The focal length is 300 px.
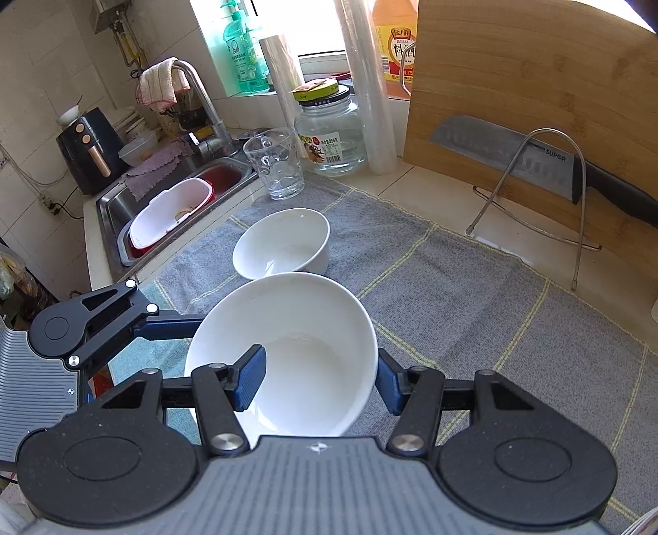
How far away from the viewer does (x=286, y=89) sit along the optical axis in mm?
458

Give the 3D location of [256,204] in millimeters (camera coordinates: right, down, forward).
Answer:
(-100, -123, 480)

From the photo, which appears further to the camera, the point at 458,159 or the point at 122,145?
the point at 122,145

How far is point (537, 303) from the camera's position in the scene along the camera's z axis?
9.83 inches

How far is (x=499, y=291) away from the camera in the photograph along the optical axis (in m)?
0.27

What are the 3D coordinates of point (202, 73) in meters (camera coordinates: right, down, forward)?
(-0.348, -0.623, 0.723)

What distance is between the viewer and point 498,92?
242 millimetres

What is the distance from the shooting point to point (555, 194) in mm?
235

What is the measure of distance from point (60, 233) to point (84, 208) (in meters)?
0.78

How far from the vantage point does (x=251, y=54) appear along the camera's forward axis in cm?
60.0

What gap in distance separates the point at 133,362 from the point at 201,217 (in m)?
0.29

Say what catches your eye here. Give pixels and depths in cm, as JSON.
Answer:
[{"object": "sink", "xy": [173, 206], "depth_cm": 65.3}]

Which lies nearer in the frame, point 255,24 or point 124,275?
point 124,275

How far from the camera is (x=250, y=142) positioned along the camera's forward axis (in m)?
0.44

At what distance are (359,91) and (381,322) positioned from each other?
31.9 cm

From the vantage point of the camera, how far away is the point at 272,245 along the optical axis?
14.04 inches

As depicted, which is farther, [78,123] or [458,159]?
[78,123]

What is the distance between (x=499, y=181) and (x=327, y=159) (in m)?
0.27
